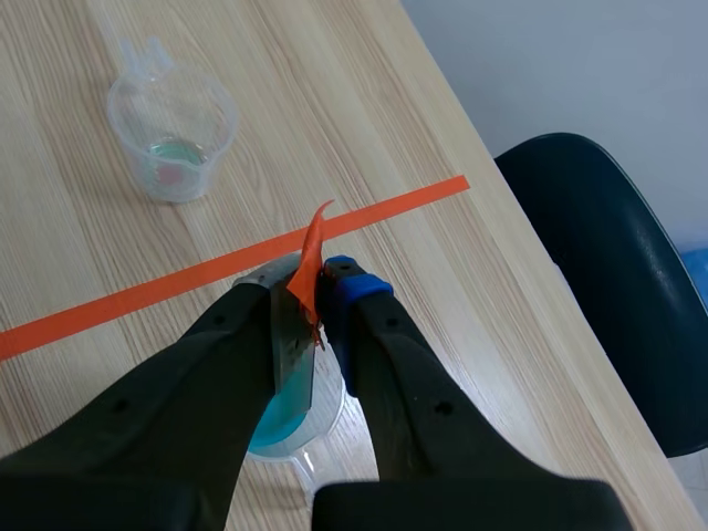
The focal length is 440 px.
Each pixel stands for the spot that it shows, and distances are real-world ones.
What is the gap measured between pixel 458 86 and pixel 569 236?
2.181ft

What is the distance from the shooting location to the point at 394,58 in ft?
1.892

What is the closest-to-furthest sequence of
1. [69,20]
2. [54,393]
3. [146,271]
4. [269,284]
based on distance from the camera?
[269,284] → [54,393] → [146,271] → [69,20]

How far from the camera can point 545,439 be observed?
0.472 m

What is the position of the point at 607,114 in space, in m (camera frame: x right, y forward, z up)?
(0.592, 1.026, 0.357)

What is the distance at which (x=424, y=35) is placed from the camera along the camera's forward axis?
99.5 centimetres

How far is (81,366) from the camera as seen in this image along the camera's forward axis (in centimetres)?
32.6

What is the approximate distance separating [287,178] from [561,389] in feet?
1.297

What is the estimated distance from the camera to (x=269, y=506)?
0.344 metres

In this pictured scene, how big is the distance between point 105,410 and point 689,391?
26.39 inches

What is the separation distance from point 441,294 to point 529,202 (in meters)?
0.221

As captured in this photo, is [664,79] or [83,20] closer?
[83,20]

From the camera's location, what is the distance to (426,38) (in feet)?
3.279

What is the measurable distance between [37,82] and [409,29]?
457 millimetres

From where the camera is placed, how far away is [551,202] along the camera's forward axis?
58.6cm

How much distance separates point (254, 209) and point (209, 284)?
0.293ft

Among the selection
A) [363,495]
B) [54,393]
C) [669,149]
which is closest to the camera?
[363,495]

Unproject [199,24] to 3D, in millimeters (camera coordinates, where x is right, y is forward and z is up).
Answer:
(-180, 477, 266)

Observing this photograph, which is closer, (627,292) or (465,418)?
(465,418)

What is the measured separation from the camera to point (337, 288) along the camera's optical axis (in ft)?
0.360

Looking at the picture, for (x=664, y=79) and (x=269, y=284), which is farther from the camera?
(x=664, y=79)

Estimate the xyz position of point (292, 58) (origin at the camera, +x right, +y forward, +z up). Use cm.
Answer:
(-8.1, 51.1, 24.4)

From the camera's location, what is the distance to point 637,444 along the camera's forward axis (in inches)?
20.61
